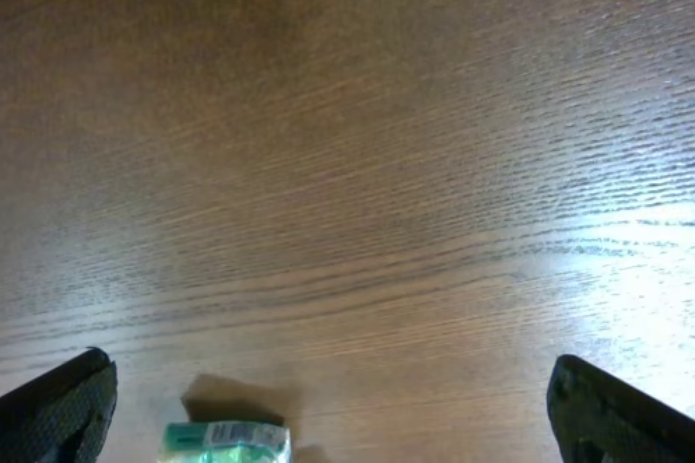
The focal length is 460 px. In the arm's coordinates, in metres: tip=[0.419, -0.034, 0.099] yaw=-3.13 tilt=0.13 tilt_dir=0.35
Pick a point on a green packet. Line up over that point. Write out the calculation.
Green packet: pixel (227, 441)
Going straight down, the gripper lands at: (362, 180)
Gap right in the picture: about -0.069 m
Gap up in the picture: about -0.157 m
Picture right, in the arm's axes = (cos(yaw), sin(yaw)) = (cos(-3.13), sin(-3.13)) = (-1.000, -0.012)
Picture up, in the arm's axes = (-sin(yaw), cos(yaw)) = (0.012, -1.000)
Move = gap right * picture right + gap up * picture up = -0.069 * (-1.000, -0.012) + (-0.157) * (0.012, -1.000) = (0.067, 0.158) m
New position = tip + move = (0.419, -0.034) + (0.067, 0.158) = (0.486, 0.124) m
Length of the move = sqrt(0.067^2 + 0.158^2) = 0.172 m
Already lined up (within 0.02 m)? 0.172 >= 0.02, so no
